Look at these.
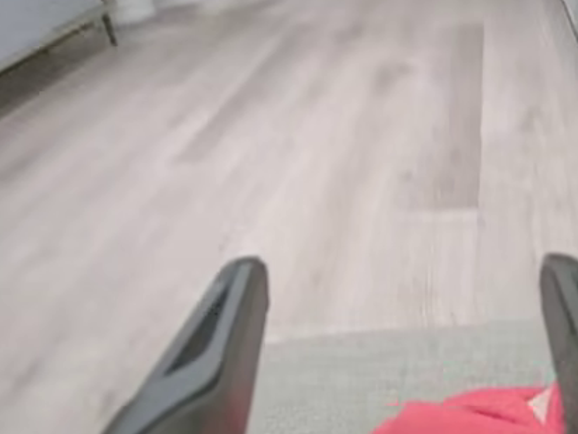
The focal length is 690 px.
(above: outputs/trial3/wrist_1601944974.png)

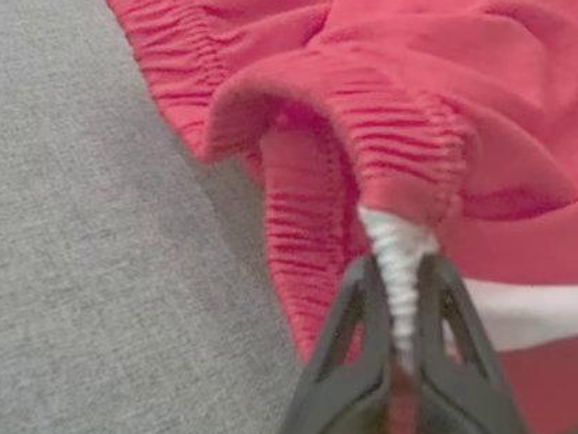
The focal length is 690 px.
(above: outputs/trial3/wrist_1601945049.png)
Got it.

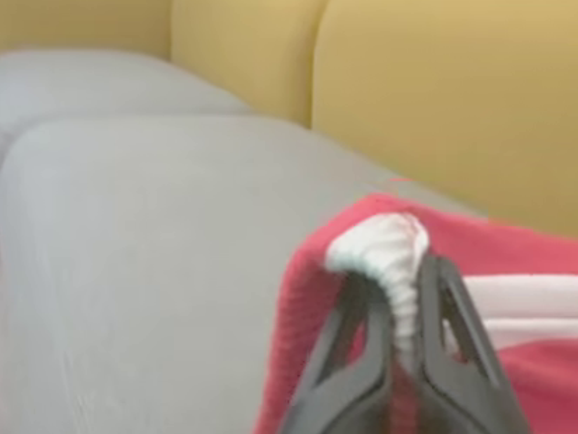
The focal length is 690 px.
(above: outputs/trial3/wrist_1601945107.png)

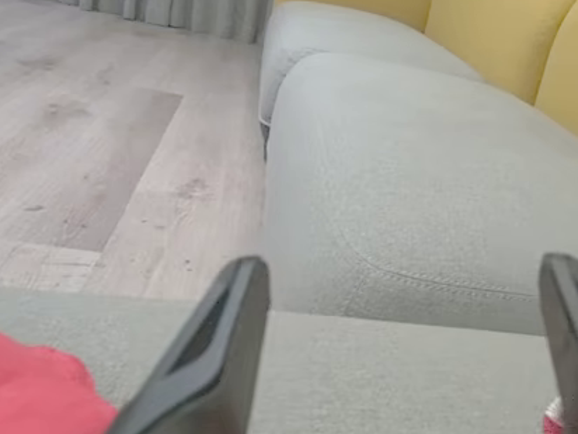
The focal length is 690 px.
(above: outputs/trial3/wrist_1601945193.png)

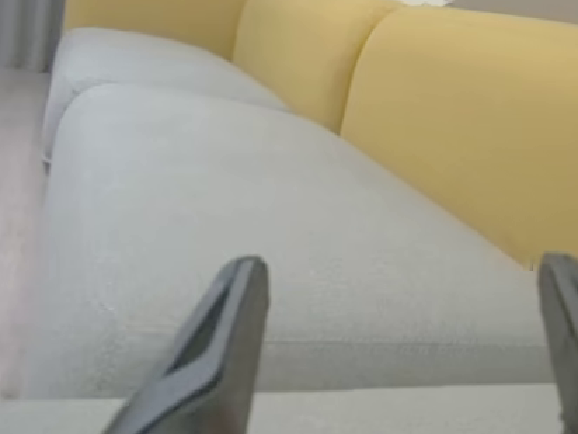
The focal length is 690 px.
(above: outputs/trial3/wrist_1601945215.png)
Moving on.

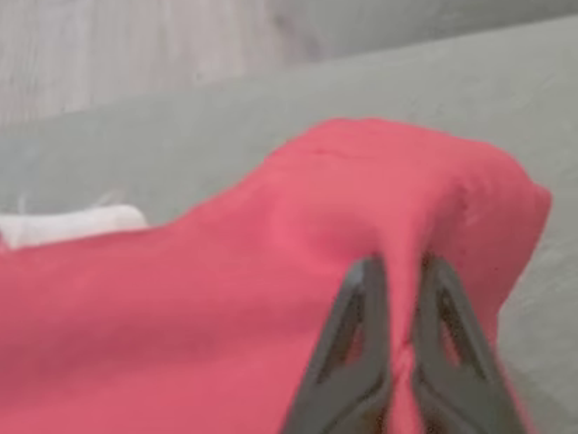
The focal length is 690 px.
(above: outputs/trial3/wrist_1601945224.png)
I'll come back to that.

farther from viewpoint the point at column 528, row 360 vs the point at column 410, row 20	the point at column 410, row 20
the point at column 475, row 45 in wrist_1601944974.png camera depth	1.98 m
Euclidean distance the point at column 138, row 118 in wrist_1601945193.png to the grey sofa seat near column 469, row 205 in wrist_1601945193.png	1.46 m
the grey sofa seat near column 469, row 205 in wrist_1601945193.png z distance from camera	0.68 m
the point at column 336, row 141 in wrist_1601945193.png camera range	0.89 m
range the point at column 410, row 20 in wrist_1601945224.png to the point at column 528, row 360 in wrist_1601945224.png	0.33 m
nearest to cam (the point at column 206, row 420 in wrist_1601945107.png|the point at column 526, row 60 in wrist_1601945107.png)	the point at column 206, row 420 in wrist_1601945107.png
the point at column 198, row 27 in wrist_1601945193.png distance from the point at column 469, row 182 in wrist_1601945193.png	3.05 m
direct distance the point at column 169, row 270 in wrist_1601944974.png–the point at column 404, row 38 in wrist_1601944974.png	1.27 m
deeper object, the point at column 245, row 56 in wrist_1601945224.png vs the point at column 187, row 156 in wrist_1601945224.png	the point at column 245, row 56 in wrist_1601945224.png
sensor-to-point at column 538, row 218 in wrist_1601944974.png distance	1.12 m
